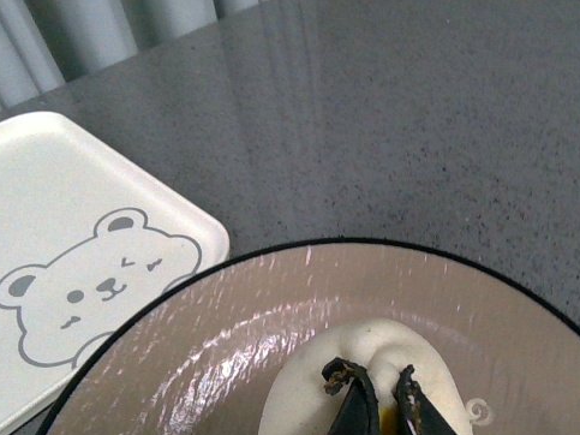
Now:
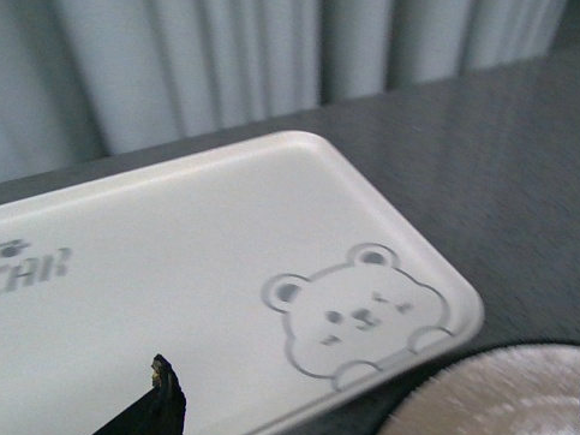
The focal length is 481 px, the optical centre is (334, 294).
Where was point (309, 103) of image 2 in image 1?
[51, 84]
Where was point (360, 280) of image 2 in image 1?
[107, 250]
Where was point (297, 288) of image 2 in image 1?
[33, 279]
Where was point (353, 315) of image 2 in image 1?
[97, 288]
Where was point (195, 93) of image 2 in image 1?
out of view
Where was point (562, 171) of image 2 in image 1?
[324, 88]
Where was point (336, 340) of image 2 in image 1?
[77, 320]
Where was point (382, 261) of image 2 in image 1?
[131, 224]
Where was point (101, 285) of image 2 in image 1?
out of view
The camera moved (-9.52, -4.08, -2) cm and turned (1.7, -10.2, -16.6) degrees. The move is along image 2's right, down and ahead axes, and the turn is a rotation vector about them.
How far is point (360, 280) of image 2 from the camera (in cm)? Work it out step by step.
In image 1: (107, 250)
Lens distortion: small
Without the rotation = (107, 250) rotated by (-1.7, 10.2, 16.6) degrees = (222, 219)
Shift in x = 222 - 360 = -138 px
Pixels from centre = 222 - 334 = -112 px
Depth = (focal length * move right - pixels from centre * move ahead) / shift = (481 * (-9.52) - (-112) * (-2)) / (-138) = (-4579.12 - 224) / (-138) = -4803.12 / (-138) = 34.8 cm
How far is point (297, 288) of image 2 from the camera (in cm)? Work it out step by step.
In image 1: (33, 279)
Lens distortion: small
Without the rotation = (33, 279) rotated by (-1.7, 10.2, 16.6) degrees = (154, 228)
Shift in x = 154 - 297 = -143 px
Pixels from centre = 154 - 334 = -180 px
Depth = (focal length * move right - pixels from centre * move ahead) / shift = (481 * (-9.52) - (-180) * (-2)) / (-143) = (-4579.12 - 360) / (-143) = -4939.12 / (-143) = 34.5 cm
